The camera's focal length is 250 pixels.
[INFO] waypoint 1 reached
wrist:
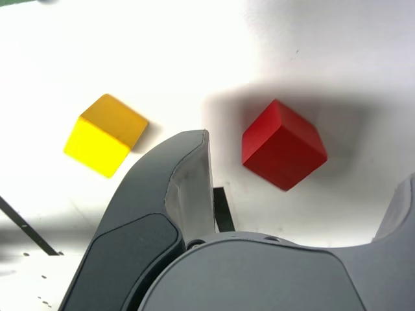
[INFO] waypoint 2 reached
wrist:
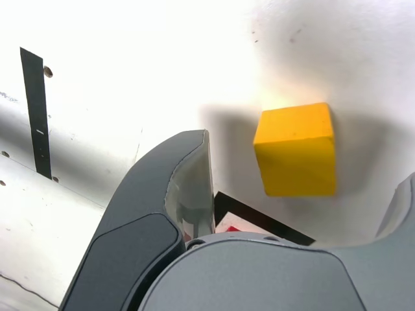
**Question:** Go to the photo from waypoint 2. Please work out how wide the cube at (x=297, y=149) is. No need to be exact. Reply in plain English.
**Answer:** About 4 cm across.

